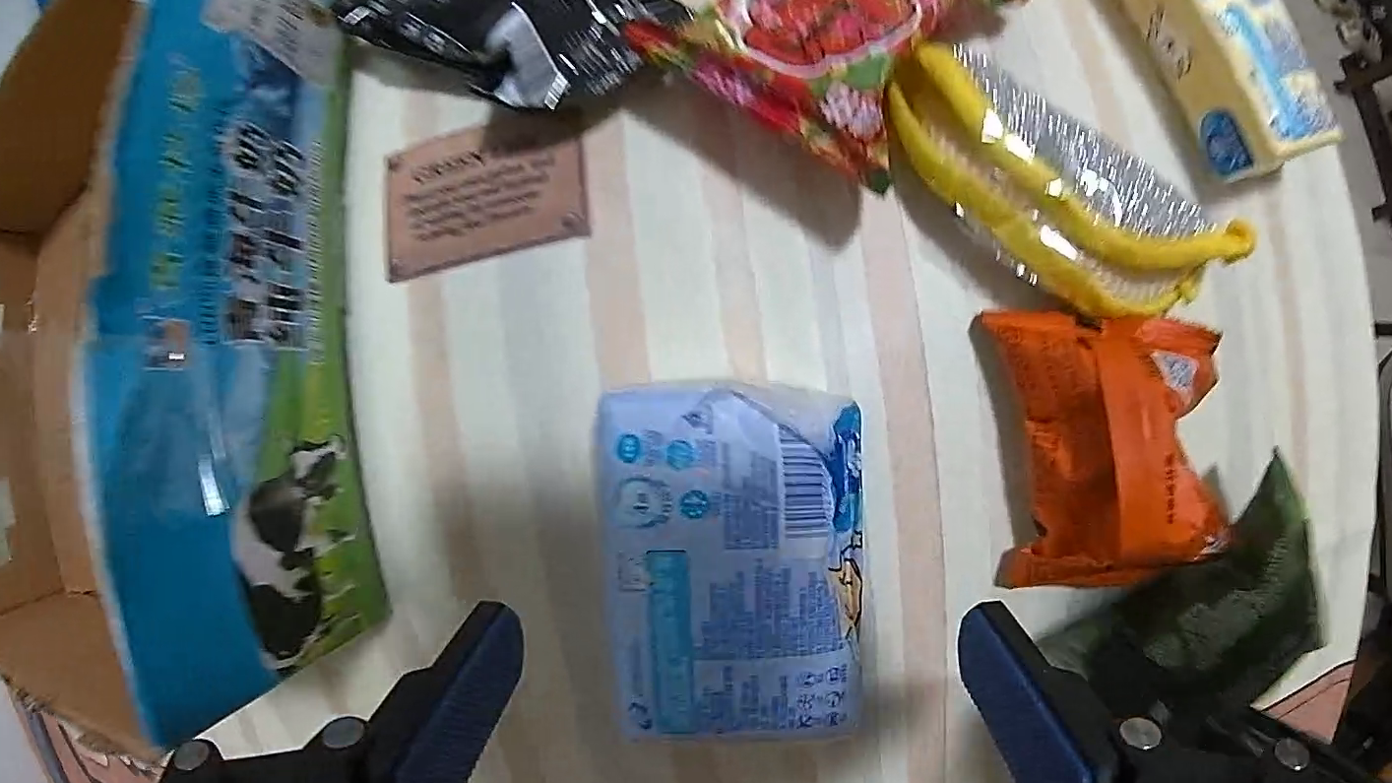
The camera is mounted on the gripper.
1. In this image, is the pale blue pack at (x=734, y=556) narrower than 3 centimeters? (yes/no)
No
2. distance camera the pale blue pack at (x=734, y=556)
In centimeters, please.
Approx. 14.9 centimeters
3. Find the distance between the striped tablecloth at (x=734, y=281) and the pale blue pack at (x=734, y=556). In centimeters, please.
Approx. 7.4 centimeters
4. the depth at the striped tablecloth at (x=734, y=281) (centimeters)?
Approx. 16.2 centimeters
